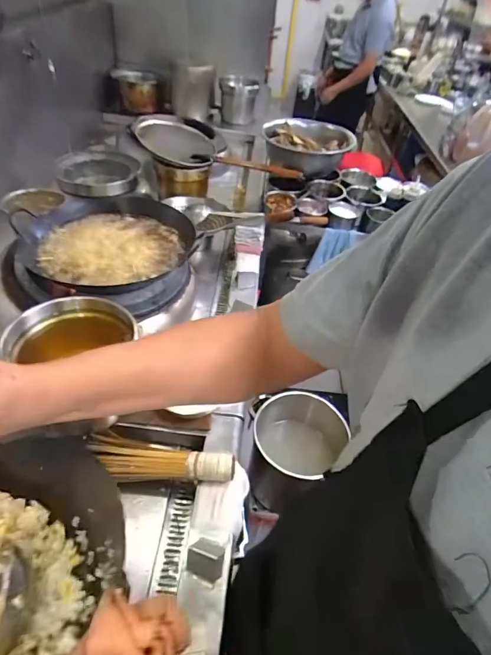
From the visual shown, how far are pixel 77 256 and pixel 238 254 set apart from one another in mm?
492

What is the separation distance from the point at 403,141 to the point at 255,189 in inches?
51.98

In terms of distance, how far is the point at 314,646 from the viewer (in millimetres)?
353

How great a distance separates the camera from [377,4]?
2147mm

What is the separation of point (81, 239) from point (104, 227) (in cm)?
7.6

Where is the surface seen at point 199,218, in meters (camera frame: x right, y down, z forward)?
(-0.153, -0.361, 1.307)

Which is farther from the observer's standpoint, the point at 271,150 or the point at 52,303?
the point at 271,150

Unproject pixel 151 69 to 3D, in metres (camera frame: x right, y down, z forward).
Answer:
(-0.481, -1.315, 2.022)

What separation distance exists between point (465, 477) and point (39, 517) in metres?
0.594

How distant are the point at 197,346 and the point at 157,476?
476mm

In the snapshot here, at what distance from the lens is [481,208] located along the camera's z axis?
0.780ft

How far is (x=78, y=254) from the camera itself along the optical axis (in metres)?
1.006

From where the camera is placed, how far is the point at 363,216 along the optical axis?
1.406m

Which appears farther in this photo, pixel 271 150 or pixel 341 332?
pixel 271 150

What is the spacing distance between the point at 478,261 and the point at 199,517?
65.6 centimetres

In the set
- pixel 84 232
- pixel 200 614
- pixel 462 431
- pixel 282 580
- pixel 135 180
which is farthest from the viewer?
pixel 135 180

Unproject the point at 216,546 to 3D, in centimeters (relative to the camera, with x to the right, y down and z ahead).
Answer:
(-5.0, 37.4, 67.6)

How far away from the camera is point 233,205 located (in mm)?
1612

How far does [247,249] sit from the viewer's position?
129.0 cm

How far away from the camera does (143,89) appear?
206.2cm

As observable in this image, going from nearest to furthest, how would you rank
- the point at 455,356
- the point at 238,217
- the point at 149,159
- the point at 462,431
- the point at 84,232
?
the point at 462,431 → the point at 455,356 → the point at 84,232 → the point at 238,217 → the point at 149,159

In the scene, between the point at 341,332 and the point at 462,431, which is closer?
the point at 462,431

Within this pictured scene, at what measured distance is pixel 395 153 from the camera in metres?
2.320
